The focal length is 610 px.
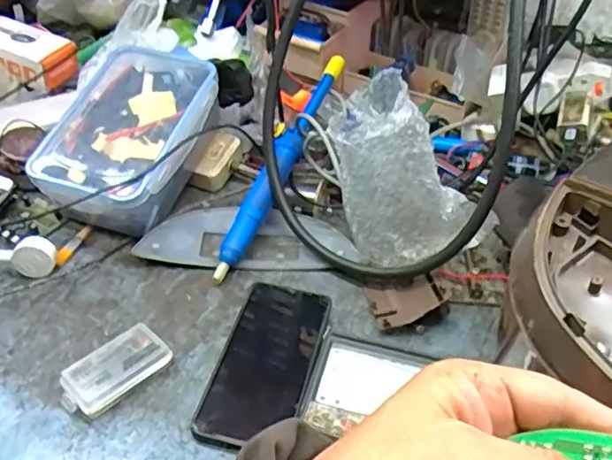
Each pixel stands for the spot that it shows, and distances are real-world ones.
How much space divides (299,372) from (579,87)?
49.6 centimetres

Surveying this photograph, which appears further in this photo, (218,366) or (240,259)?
(240,259)

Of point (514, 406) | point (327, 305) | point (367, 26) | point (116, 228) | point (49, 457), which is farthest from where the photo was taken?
point (367, 26)

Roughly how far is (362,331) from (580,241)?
265mm

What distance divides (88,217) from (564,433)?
539 millimetres

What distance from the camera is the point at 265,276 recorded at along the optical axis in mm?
605

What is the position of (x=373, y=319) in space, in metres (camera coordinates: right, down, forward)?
(0.062, 0.082, 0.557)

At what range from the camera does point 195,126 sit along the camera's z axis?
636 millimetres

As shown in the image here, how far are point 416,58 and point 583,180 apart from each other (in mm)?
559

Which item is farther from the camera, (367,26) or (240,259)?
(367,26)

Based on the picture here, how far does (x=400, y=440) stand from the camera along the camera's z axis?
0.744 ft

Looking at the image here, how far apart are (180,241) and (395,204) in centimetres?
22.5

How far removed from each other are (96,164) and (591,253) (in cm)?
50.6

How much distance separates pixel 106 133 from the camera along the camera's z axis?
0.646 metres

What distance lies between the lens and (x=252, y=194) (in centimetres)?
63.4

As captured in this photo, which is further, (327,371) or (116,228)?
(116,228)

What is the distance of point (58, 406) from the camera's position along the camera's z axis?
48.7cm

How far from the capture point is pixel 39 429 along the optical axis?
0.469 metres

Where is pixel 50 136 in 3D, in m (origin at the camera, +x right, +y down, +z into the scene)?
(-0.262, -0.096, 0.622)

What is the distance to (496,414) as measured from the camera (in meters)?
0.246

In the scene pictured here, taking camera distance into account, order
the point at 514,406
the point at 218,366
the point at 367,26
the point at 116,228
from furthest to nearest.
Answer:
the point at 367,26 → the point at 116,228 → the point at 218,366 → the point at 514,406

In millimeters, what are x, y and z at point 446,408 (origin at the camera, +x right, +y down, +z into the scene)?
(55, 70, 238)

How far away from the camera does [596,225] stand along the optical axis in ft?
1.065
